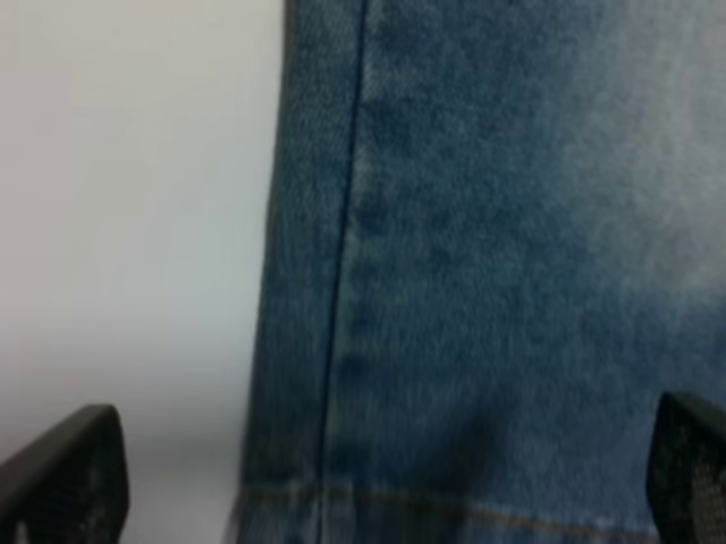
How far from the shorts at (487, 249) is the surface at (694, 280)? Use inches. Digits only. -> 2.2
What's the depth to the shorts at (487, 249)? Use inches. Digits only. -> 5.6
Work out which of the surface at (694, 280) and the surface at (238, 339) is closer to the camera. -> surface at (238, 339)
